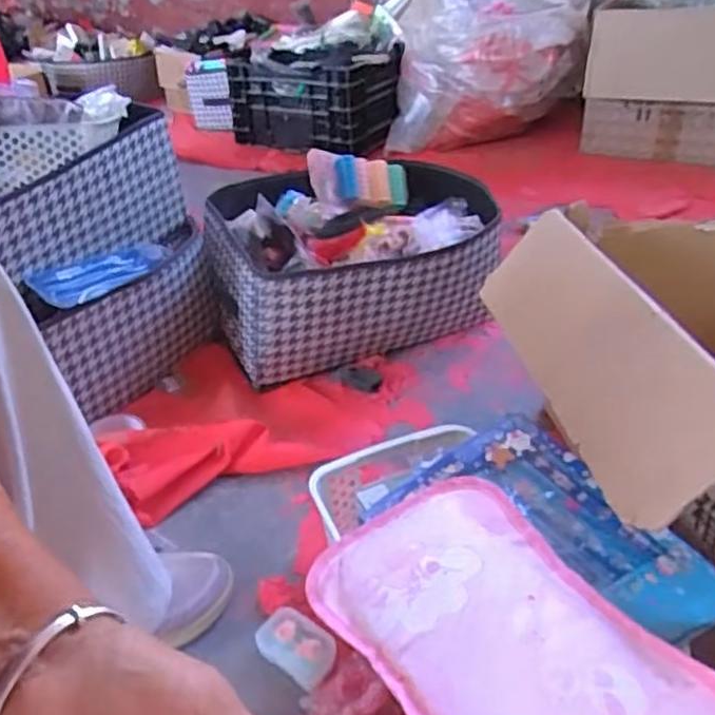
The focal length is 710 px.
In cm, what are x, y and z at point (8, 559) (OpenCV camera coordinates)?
(-13.9, 8.0, 27.3)

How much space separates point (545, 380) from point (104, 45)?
2.274 meters

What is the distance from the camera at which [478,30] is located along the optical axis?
159.6 centimetres

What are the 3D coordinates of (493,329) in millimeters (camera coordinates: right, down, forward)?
(195, -49, 1126)

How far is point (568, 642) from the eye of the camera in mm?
527

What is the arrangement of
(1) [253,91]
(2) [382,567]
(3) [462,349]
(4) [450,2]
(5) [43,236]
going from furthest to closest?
(1) [253,91], (4) [450,2], (3) [462,349], (5) [43,236], (2) [382,567]

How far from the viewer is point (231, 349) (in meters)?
1.060

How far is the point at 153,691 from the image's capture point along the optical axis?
248mm

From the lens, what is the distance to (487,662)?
0.525 m

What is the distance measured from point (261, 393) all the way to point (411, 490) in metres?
0.359

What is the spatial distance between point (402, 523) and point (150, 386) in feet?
1.570

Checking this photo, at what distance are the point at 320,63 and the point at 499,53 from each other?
0.425 m

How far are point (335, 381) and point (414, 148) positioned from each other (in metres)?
0.987

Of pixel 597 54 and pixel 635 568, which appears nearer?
pixel 635 568

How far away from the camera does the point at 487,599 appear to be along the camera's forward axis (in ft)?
1.840

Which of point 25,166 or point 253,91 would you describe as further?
point 253,91

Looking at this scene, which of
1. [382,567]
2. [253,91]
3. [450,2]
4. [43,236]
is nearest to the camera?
[382,567]

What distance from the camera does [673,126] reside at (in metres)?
1.639

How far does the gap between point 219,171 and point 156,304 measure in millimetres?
967

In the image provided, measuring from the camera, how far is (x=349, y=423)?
3.057ft

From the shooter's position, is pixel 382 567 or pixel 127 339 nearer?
pixel 382 567

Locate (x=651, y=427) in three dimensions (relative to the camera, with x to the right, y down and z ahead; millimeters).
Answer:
(216, 48, 595)

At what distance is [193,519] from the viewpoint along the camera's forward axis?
80.9 cm
